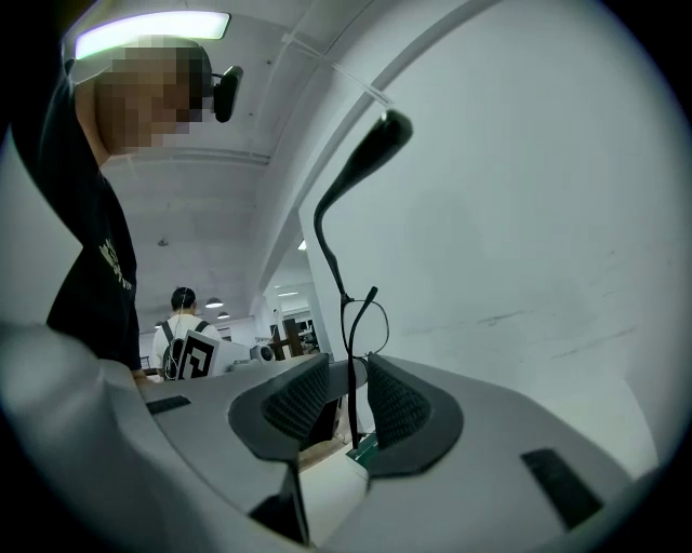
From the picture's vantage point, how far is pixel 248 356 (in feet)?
0.502

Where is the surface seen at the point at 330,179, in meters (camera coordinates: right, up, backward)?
(-0.111, 0.602, -0.937)

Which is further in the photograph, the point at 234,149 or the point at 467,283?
the point at 234,149

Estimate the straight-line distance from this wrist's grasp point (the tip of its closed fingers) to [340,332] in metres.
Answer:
0.946

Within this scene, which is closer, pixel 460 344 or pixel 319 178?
pixel 460 344

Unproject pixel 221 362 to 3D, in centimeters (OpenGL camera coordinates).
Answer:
(-11.2, -7.7, -11.3)

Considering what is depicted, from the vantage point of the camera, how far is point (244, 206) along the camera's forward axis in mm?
2837

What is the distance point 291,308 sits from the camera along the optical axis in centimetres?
479.1

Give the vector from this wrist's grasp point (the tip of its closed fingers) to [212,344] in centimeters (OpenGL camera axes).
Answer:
(-11.4, -0.9, -0.9)

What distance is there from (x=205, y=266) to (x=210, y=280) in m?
0.703

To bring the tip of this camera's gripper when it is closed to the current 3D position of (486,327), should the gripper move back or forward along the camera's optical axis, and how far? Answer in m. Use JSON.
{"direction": "forward", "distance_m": 0.283}

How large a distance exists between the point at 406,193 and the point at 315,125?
1093 millimetres

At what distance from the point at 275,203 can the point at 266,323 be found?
3931 millimetres

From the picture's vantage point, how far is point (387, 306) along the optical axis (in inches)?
27.20

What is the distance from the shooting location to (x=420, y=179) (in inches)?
20.13

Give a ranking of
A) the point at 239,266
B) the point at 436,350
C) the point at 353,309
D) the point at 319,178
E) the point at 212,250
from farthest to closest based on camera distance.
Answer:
the point at 239,266 > the point at 212,250 > the point at 319,178 > the point at 353,309 > the point at 436,350

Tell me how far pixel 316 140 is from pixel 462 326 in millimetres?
1432

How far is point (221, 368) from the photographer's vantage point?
111mm

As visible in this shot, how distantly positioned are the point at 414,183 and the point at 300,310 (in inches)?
192.00

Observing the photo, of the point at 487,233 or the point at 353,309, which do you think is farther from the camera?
the point at 353,309

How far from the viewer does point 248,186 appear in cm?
243.4

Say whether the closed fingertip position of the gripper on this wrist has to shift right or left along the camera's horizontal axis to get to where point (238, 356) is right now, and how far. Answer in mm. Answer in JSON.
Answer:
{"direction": "left", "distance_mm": 104}

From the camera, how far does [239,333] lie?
515.9cm

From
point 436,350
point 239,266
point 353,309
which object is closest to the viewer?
point 436,350

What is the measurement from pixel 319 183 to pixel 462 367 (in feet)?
4.167

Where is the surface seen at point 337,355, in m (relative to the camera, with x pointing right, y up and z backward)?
(-0.069, -0.554, -1.055)

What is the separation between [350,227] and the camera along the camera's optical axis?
828 millimetres
